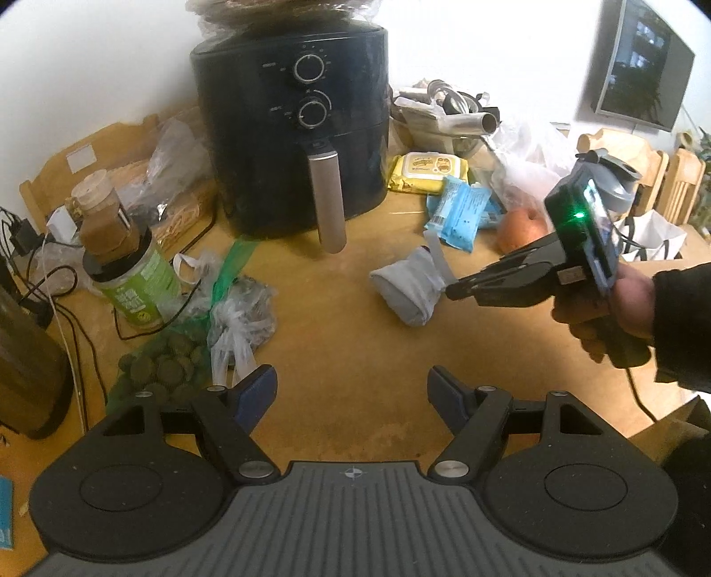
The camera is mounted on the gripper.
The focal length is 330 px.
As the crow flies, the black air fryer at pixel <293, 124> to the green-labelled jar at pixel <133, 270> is 23 cm.
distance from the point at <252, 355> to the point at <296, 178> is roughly 21 cm
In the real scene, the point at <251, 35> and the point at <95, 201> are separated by 23 cm, point to point.
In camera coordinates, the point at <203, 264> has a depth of 41 cm.
